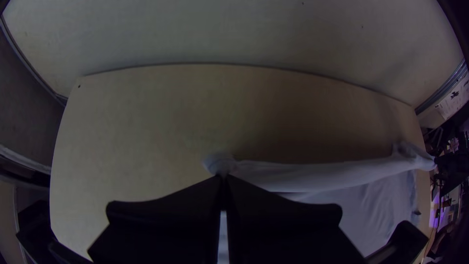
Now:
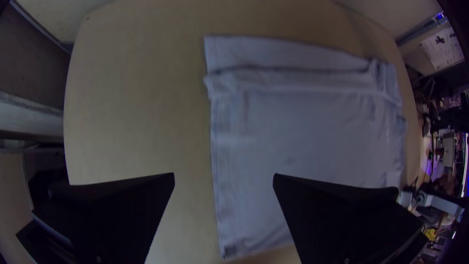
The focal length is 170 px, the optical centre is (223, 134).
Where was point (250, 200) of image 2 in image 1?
out of view
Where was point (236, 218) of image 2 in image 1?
out of view
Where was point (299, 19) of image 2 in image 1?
[336, 127]
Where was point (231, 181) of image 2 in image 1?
out of view
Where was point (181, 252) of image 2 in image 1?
out of view
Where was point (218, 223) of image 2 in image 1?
out of view
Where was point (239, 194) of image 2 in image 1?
out of view
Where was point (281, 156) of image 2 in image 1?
out of view
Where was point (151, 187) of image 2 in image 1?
on the gripper
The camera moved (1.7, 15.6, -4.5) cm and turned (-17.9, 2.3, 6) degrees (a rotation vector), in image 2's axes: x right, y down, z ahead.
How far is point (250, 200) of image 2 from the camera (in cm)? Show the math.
In image 1: out of view, so can't triangulate
Depth by eye ≈ 25.8 cm
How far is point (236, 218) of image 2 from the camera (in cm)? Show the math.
In image 1: out of view, so can't triangulate
Depth by eye ≈ 25.3 cm
